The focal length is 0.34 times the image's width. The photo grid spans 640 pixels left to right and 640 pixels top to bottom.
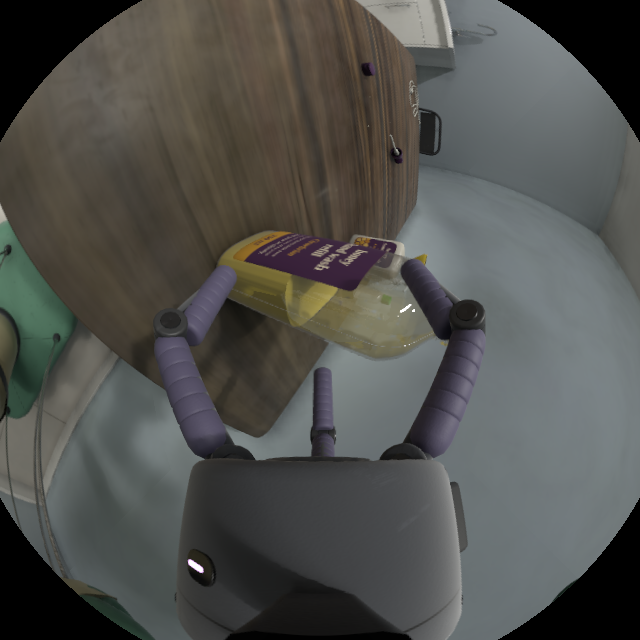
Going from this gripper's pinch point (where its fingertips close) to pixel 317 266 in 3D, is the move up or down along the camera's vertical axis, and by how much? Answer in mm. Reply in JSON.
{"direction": "up", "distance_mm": 31}

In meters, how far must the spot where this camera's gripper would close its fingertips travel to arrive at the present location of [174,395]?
0.09

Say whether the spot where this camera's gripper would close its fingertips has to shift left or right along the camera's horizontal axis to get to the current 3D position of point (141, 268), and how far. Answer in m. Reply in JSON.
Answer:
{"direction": "left", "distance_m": 0.131}

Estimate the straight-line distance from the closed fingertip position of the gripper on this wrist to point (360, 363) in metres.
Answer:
0.36

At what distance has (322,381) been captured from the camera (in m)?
0.15

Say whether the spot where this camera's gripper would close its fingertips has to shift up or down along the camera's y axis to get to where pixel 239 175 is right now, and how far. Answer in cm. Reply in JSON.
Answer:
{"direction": "up", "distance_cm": 12.8}

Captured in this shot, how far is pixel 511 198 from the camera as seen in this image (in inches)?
40.91

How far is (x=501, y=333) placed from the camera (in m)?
0.44

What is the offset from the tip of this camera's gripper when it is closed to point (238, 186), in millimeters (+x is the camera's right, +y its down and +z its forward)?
(-75, -119, 38)

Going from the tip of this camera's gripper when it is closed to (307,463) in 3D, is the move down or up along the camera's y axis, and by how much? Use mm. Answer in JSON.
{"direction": "down", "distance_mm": 30}

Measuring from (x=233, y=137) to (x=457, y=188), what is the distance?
5.237 ft

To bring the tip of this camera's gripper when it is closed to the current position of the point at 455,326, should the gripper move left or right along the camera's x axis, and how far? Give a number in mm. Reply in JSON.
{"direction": "right", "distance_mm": 46}

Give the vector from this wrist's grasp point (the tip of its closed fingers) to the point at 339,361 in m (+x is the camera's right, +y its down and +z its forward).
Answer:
(0.043, 0.096, 0.349)

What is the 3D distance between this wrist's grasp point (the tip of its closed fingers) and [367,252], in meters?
0.06

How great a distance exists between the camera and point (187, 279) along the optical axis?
0.532 feet

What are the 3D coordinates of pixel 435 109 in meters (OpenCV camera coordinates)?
(0.978, -1.783, 1.065)

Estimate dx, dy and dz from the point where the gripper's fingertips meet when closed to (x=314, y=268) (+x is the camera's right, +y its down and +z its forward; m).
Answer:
(-0.003, -0.029, 0.012)

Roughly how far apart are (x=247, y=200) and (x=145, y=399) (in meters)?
0.62

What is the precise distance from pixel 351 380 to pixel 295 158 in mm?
406

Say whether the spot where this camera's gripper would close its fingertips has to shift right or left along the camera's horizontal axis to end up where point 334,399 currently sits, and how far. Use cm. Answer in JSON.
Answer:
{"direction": "right", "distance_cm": 2.9}
